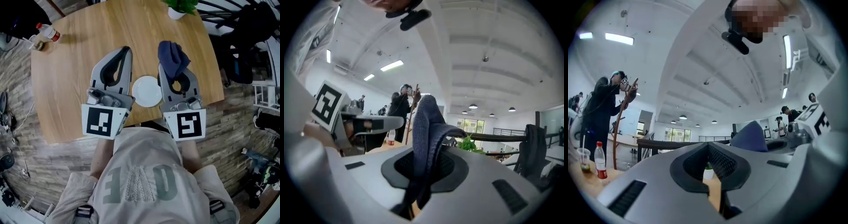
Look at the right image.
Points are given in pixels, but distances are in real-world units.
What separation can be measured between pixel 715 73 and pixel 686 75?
1.375 m

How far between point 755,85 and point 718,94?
88.15 inches

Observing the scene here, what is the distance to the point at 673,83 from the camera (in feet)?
10.657

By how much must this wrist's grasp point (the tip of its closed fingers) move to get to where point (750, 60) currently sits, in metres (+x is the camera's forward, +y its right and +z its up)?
(1.713, 1.569, 1.895)

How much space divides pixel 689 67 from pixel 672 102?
3.145 metres

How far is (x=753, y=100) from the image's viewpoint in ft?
14.758

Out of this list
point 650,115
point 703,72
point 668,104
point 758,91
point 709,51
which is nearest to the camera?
point 709,51

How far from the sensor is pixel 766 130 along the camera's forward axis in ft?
9.420

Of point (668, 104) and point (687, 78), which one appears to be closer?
point (687, 78)

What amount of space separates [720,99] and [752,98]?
2409mm

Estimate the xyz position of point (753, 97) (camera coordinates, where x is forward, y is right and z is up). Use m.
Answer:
(4.098, 3.273, 0.980)

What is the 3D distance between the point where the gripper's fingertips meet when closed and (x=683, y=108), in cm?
564.7

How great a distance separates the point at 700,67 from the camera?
251.7 centimetres

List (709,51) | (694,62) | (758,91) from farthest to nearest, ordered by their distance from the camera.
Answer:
(758,91) > (694,62) > (709,51)

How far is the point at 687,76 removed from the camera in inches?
116.50

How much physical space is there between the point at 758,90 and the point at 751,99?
4.266 feet

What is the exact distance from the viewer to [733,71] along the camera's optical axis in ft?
8.294

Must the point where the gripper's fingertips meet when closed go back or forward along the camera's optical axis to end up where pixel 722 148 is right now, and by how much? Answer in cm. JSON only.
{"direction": "back", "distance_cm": 2.6}

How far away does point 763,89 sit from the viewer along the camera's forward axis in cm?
312.0

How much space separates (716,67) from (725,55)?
26.38 inches

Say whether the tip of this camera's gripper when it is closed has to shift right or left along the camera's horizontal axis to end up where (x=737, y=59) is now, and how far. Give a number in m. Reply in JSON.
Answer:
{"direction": "right", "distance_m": 1.094}

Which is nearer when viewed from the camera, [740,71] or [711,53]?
[711,53]

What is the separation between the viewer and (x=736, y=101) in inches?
190.90

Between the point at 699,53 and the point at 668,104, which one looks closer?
the point at 699,53

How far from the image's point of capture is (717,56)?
2.004 m

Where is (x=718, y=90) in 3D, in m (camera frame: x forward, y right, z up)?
(3.815, 0.634, 1.269)

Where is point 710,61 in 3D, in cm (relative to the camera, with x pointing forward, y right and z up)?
(223.5, 12.5, 195.1)
